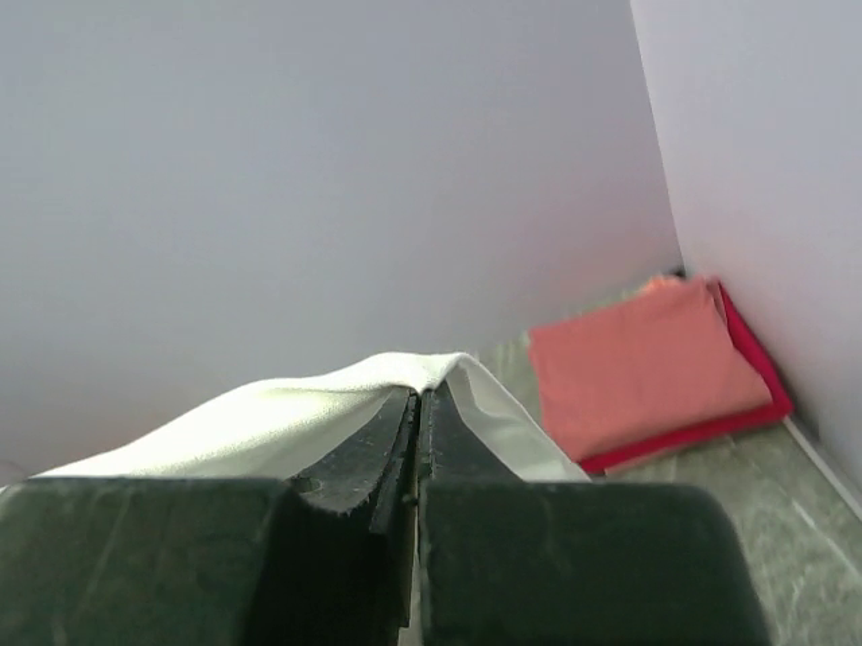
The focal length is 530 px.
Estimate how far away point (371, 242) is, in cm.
73.6
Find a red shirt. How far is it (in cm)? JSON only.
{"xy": [757, 353], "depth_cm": 61.8}
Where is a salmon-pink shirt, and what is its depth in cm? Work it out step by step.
Pixel: (640, 365)
Opposite edges: (540, 396), (730, 340)
Span in pixels = sqrt((730 - 540)^2 + (396 - 340)^2) = 198 px
Actual span ≈ 23.6 cm
Distance from the camera = focal length * actual span / span in pixels = 530 * 23.6 / 198 = 63.2 cm
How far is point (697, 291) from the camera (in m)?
0.684
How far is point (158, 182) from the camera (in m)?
0.640
